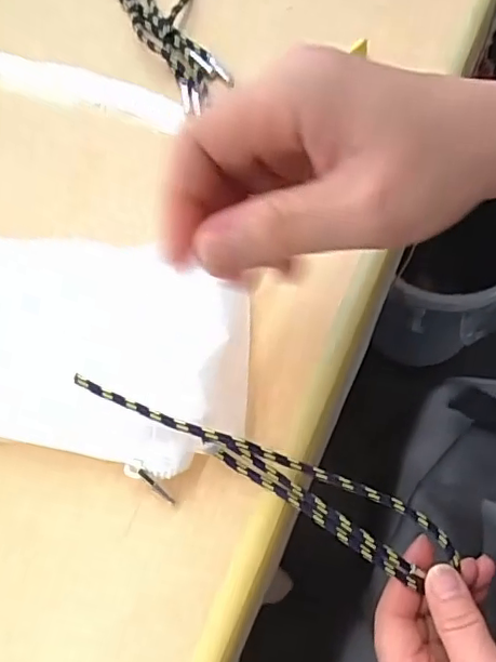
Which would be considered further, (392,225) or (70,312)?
(70,312)

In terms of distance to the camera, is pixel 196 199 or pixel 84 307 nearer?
pixel 196 199

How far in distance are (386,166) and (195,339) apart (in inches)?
5.19

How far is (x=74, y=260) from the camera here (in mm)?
349

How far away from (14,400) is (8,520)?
2.43 inches

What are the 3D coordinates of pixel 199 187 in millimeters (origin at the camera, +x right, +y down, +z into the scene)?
(-17, -49, 239)

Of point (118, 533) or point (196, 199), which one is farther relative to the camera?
point (118, 533)

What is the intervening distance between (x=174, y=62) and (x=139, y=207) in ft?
0.374

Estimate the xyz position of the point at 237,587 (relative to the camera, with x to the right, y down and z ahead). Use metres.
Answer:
(-0.005, 0.124, 0.280)

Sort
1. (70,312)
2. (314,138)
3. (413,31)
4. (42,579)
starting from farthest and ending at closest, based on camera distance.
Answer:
(413,31) > (70,312) > (42,579) > (314,138)

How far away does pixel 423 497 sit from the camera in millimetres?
419

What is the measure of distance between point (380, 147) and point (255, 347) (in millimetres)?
127

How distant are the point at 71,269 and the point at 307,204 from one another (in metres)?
0.165

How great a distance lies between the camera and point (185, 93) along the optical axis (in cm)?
44.5

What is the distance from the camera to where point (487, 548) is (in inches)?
14.20

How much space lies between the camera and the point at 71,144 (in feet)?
1.442

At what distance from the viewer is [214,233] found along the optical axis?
233 millimetres

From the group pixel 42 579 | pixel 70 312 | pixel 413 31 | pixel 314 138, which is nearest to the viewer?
pixel 314 138

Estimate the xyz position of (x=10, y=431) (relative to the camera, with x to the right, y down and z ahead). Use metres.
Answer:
(-0.122, 0.053, 0.316)

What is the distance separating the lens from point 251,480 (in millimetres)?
301

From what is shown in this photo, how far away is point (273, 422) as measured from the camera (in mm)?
314

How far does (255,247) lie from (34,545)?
18.6 centimetres

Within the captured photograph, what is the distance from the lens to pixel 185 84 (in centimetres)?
44.5
